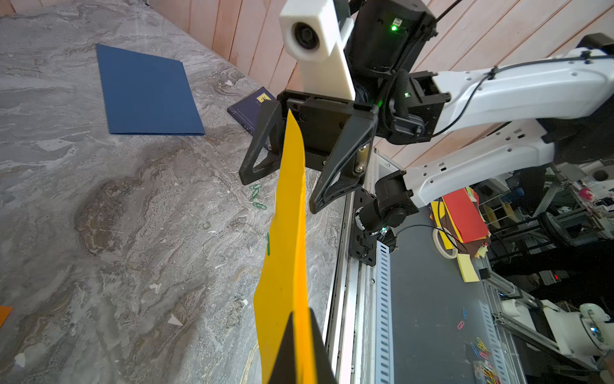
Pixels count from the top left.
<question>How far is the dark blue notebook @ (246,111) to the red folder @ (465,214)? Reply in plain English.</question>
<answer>The actual distance between the dark blue notebook @ (246,111) and the red folder @ (465,214) is close to 30.2 inches.</answer>
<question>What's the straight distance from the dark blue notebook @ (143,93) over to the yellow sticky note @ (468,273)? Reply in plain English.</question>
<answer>The distance of the dark blue notebook @ (143,93) from the yellow sticky note @ (468,273) is about 35.6 inches.</answer>
